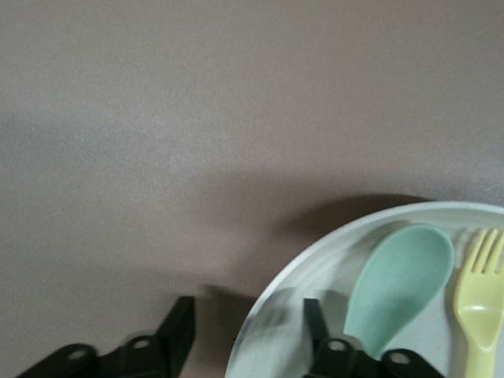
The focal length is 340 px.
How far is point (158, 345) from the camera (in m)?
0.116
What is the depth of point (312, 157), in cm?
17.2
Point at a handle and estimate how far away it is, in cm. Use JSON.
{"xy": [480, 361], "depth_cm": 17.5}
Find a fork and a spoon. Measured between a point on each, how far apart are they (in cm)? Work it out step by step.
Fork: pixel (482, 284), depth: about 17.3 cm
Spoon: pixel (409, 266), depth: about 16.6 cm
Offset across the image: about 4.3 cm
Depth offset = 17.3 - 16.6 = 0.7 cm
Straight-line distance = sqrt(offset across the image^2 + depth offset^2) = sqrt(4.3^2 + 0.7^2) = 4.4 cm
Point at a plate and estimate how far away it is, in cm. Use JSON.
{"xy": [269, 358], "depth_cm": 17.1}
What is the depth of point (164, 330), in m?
0.127
